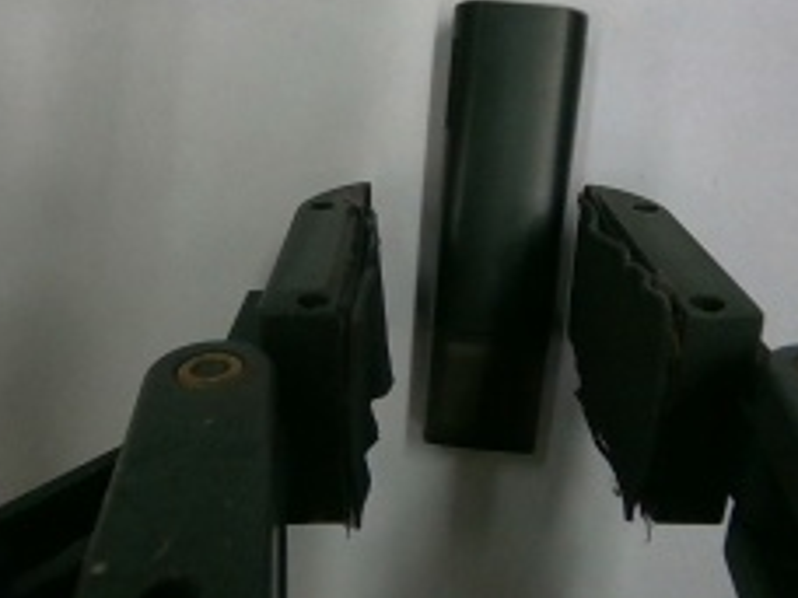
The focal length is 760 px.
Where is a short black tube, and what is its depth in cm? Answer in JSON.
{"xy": [505, 225], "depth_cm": 10.5}
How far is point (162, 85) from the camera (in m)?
0.113
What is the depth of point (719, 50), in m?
0.111
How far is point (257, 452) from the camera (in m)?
0.058
